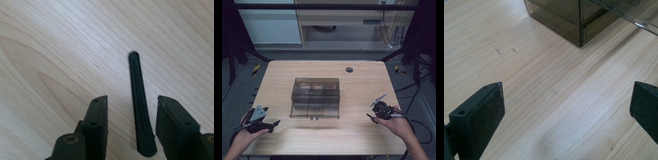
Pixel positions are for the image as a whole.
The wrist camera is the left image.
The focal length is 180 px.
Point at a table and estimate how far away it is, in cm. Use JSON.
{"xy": [26, 62], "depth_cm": 13.5}
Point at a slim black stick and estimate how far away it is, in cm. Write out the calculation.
Pixel: (139, 111)
Endpoints: (129, 53), (148, 156)
Span in pixels = sqrt((148 - 129)**2 + (156 - 53)**2) = 105 px
Real span ~ 8.2 cm
Depth = focal length * real span / span in pixels = 180 * 8.2 / 105 = 14.1 cm
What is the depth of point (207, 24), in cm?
14.4
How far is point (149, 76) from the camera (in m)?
0.141
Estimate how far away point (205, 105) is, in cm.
14.5
